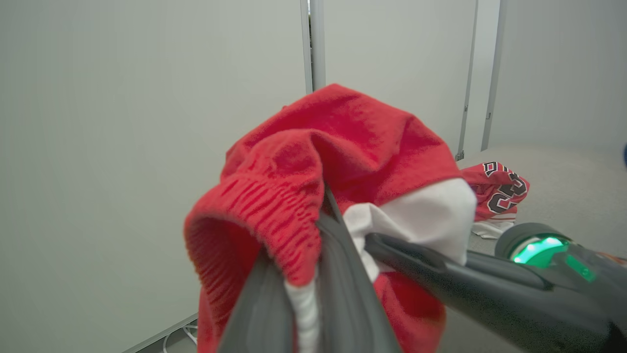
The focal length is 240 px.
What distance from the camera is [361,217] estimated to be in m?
0.098

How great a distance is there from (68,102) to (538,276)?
0.646 meters

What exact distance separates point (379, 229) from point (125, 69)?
577mm

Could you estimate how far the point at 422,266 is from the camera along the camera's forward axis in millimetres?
91

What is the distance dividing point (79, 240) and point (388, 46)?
1.050m

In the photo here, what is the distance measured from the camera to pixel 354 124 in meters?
0.112

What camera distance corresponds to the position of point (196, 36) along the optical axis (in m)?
0.519

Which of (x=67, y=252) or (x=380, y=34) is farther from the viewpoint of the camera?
(x=380, y=34)

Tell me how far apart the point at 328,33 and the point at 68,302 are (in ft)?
3.043

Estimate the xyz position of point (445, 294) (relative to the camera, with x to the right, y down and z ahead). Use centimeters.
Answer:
(4.9, 4.7, 8.8)

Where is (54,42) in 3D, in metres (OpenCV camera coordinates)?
(-0.450, -0.218, 0.385)

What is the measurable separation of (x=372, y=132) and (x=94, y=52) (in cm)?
56.9

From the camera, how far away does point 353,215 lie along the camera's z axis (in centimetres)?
9.8

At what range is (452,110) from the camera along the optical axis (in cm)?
130.3

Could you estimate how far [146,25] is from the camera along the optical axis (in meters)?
0.461

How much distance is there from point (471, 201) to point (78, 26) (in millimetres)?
629

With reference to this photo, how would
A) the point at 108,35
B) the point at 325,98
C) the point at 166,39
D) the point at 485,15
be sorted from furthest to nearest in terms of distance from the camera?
the point at 485,15 → the point at 166,39 → the point at 108,35 → the point at 325,98

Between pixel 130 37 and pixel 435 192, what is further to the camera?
pixel 130 37

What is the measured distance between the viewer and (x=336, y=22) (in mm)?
726

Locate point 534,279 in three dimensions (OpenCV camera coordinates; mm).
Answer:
(81, 41, 85)

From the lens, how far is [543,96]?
1.069 metres

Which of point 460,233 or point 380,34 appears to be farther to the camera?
point 380,34

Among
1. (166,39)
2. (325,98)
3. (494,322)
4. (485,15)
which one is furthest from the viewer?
(485,15)
